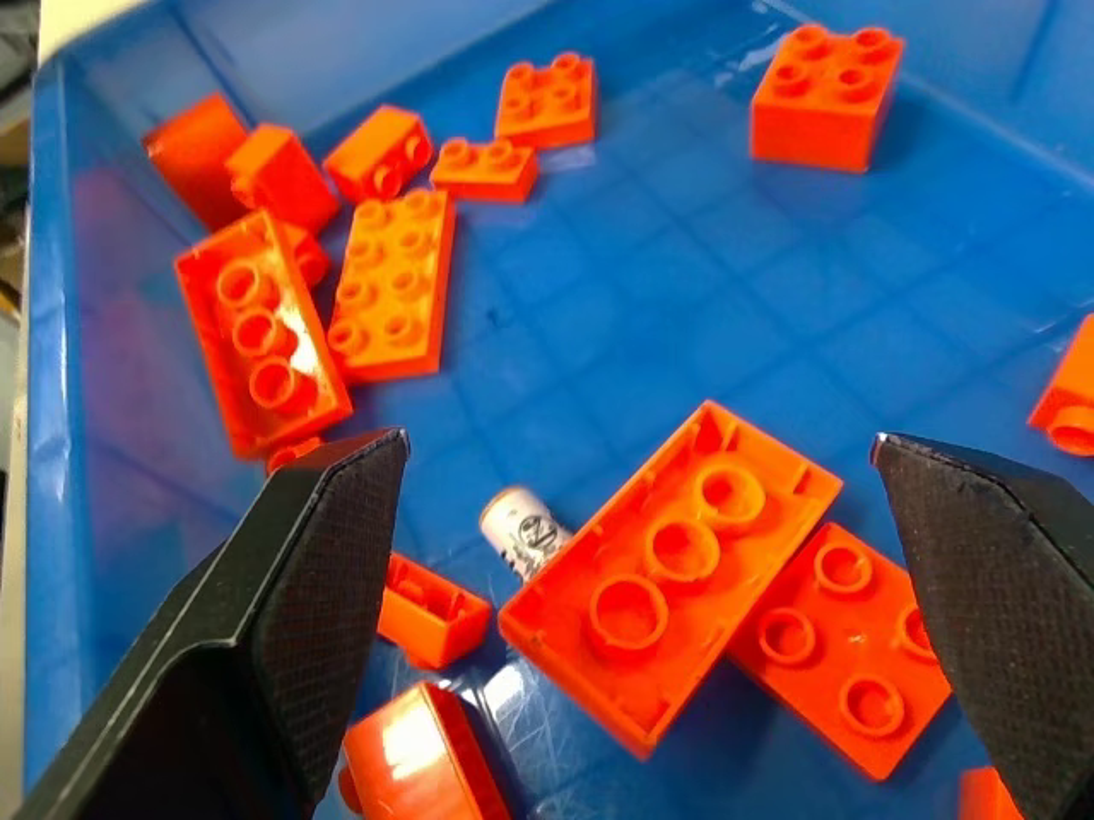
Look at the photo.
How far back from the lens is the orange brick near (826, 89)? about 179 mm
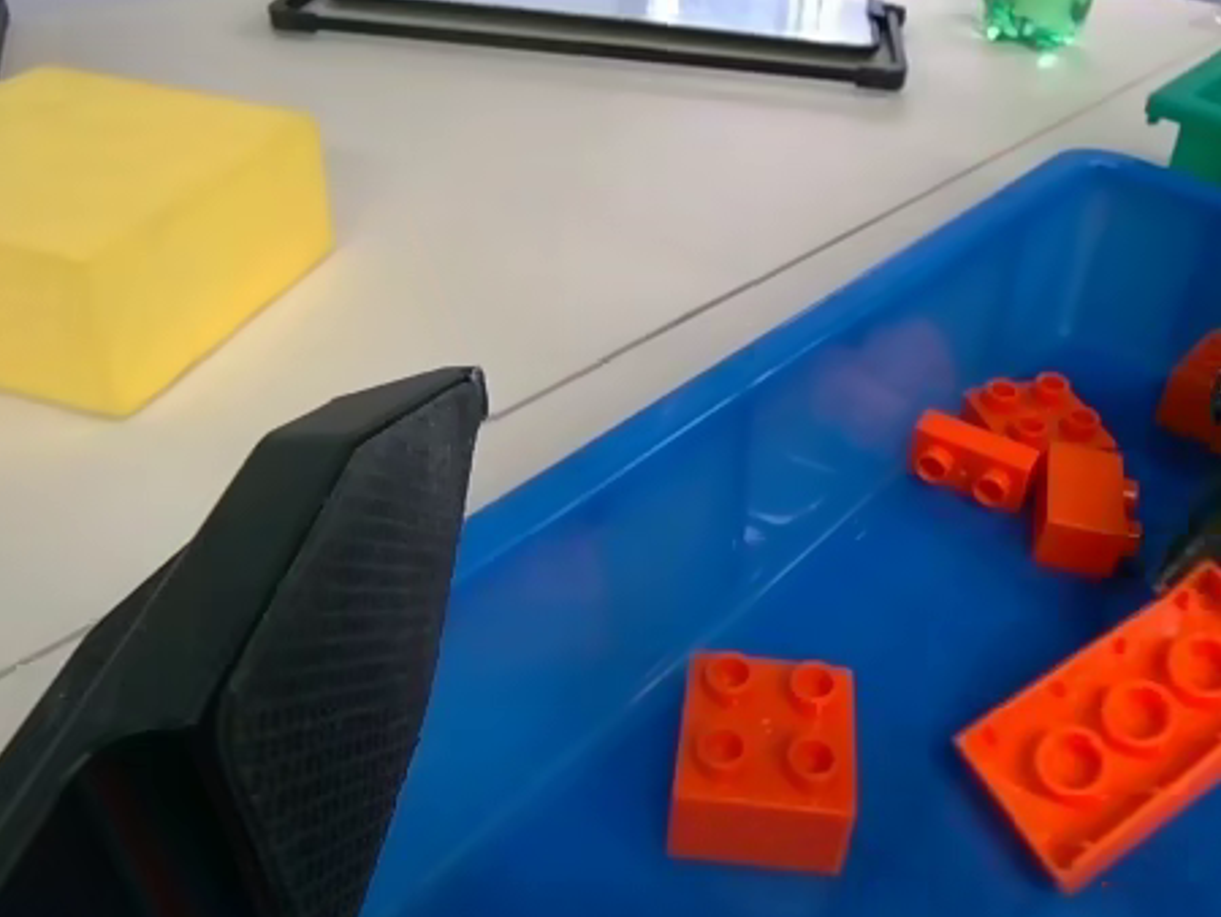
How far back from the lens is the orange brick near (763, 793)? about 178 mm
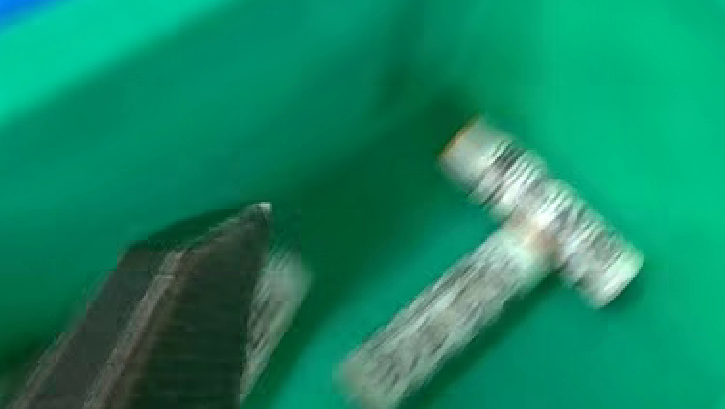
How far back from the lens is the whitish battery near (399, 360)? about 165 mm
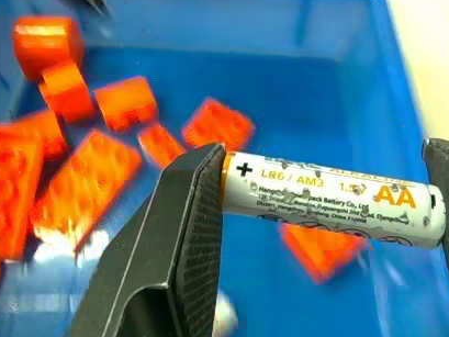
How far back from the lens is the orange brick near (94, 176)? about 233 mm
